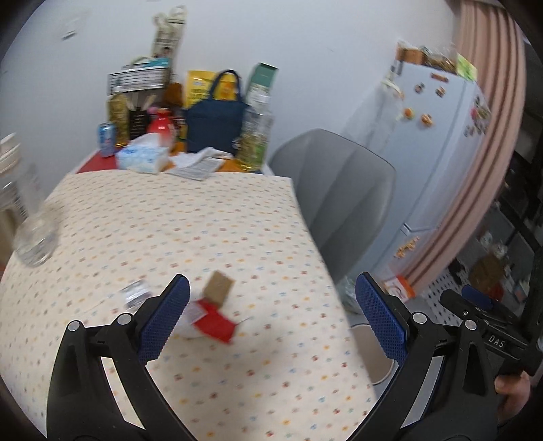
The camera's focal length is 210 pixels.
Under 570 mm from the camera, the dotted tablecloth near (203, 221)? Yes.
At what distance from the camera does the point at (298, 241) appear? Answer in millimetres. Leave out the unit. 421
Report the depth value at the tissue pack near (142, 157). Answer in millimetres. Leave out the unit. 453
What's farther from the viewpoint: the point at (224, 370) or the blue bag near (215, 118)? blue bag near (215, 118)
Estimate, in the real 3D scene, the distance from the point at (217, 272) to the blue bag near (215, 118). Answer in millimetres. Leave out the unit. 495
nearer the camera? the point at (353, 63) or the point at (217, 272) point at (217, 272)
